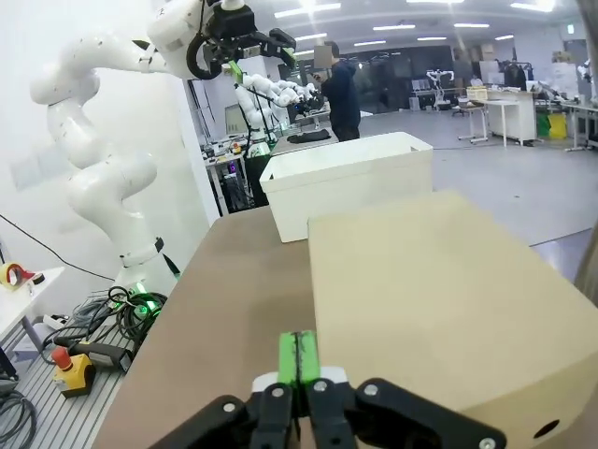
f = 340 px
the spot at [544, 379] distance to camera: 14 cm
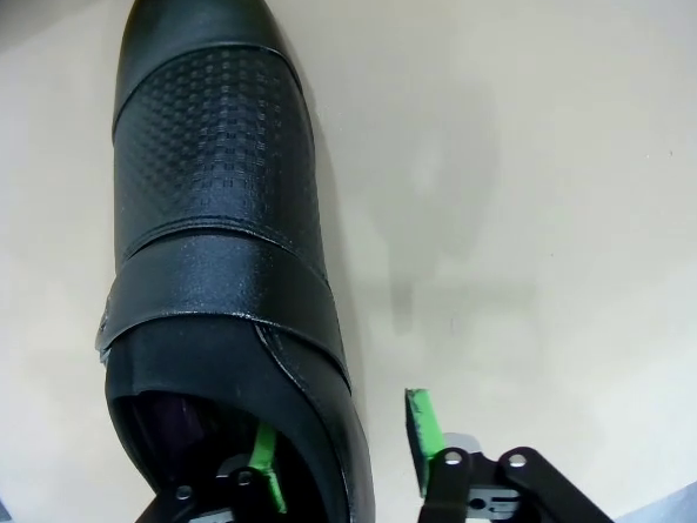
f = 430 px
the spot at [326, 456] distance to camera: 9 cm
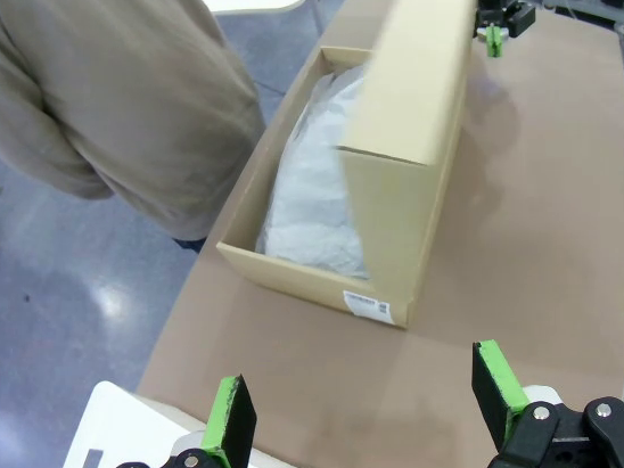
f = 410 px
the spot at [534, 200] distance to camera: 51 cm
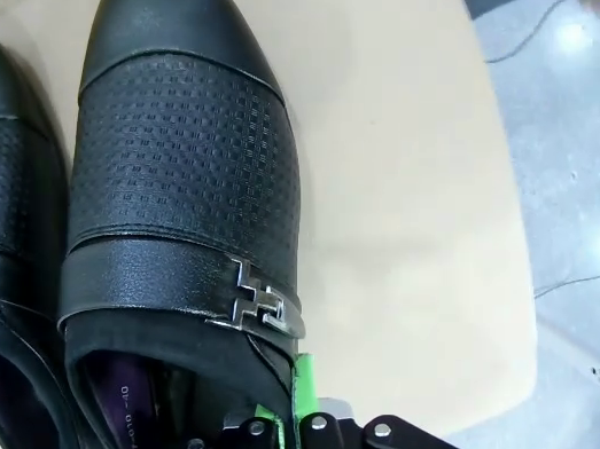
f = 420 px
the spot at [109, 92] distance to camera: 11 cm
